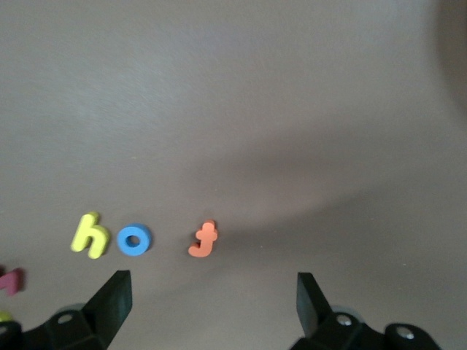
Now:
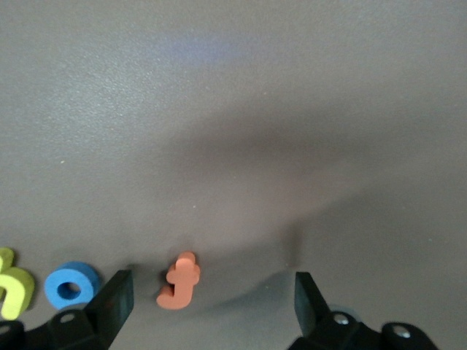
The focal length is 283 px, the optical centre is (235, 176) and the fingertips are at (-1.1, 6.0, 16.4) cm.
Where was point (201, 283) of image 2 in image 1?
[218, 240]
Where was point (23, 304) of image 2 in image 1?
[102, 249]
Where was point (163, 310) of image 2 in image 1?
[192, 257]
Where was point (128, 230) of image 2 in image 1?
[172, 204]
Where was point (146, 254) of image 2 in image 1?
[182, 220]
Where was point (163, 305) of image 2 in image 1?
[193, 253]
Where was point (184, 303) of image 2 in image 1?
[206, 253]
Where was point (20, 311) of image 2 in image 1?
[100, 254]
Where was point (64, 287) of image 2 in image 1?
[129, 239]
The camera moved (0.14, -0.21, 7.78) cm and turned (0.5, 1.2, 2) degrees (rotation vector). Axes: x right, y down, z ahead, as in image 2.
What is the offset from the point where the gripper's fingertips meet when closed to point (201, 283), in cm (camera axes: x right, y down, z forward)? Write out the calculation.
In image 1: (218, 240)
Lens distortion: small
With the camera's turn undone = (218, 240) rotated by (-0.5, -1.2, -2) degrees = (214, 243)
Disparity in y = 243 - 283 = -40 px
Pixels from centre = 243 - 176 = 67 px
Depth = (focal length · move down - pixels from centre · move ahead) / disparity = (283 · (-0.21) - 67 · 7.78) / (-40) = (-59.43 - 521.26) / (-40) = -580.69 / (-40) = 14.5 cm
Right of the camera = (x - centre x) · depth / focal length = (201 - 235) · 14.5 / 283 = -1.7 cm
Down from the camera = (y - centre y) · depth / focal length = (283 - 176) · 14.5 / 283 = 5.5 cm
Offset = (right, down, depth) - fingertips = (-1.7, 5.5, 14.5) - (-1.1, 6.0, 16.4) = (-0.6, -0.5, -1.9) cm
Between the fingers? yes
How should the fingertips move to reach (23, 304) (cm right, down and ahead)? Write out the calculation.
In image 1: (102, 249)
Lens distortion: small
With the camera's turn undone = (102, 249) rotated by (-0.5, -1.2, -2) degrees = (97, 257)
Disparity in x = 97 - 23 = 74 px
Pixels from centre = 97 - 235 = -138 px
Depth = (focal length · move right - pixels from centre · move ahead) / disparity = (283 · 0.14 - (-138) · 7.78) / 74 = (39.62 - (-1073.64)) / 74 = 1113.26 / 74 = 15.0 cm
Right of the camera = (x - centre x) · depth / focal length = (23 - 235) · 15.0 / 283 = -11.2 cm
Down from the camera = (y - centre y) · depth / focal length = (304 - 176) · 15.0 / 283 = 6.8 cm
Offset = (right, down, depth) - fingertips = (-11.2, 6.8, 15.0) - (-1.1, 6.0, 16.4) = (-10.1, 0.8, -1.4) cm
Between the fingers? no
